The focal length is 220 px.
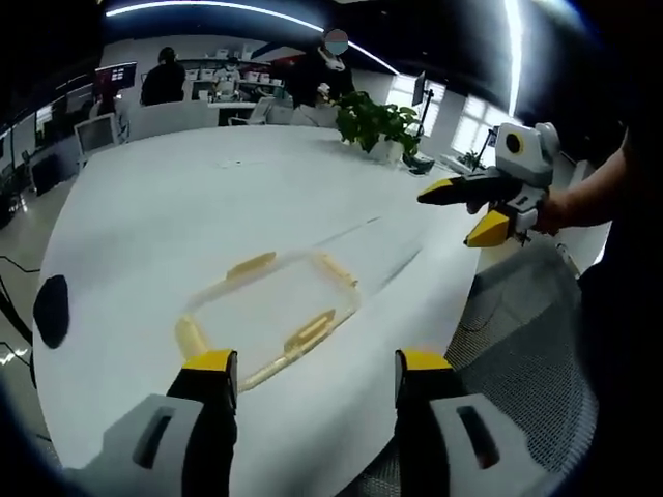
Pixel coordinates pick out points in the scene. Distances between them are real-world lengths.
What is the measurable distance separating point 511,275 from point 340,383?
0.350 metres

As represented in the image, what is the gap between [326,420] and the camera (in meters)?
0.139

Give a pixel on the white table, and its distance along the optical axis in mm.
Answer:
(186, 207), 315 mm

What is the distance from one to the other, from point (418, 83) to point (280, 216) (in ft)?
8.307

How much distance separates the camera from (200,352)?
15.5 cm

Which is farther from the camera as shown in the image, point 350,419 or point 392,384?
point 392,384

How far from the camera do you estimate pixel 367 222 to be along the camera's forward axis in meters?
0.408

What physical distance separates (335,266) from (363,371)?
0.461 ft

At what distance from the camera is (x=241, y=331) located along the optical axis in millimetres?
186

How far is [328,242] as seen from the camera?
328 mm

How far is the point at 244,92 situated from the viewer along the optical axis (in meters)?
3.678

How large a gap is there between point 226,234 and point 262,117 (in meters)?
3.072

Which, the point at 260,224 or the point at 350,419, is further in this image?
the point at 260,224

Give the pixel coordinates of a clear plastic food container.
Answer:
(271,311)

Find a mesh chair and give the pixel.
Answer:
(518, 342)

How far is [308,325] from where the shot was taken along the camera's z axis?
17.6 centimetres

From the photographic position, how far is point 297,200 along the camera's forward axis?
1.352ft

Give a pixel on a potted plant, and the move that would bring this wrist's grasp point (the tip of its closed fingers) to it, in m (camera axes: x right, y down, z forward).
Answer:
(375, 127), offset (0.197, -0.526, 0.621)

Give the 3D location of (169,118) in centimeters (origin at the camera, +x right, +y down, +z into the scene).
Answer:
(-73.9, -62.2, 69.6)

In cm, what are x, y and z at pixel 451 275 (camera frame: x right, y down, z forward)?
(22.1, 4.6, 33.9)

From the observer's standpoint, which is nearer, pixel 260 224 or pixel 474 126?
pixel 260 224
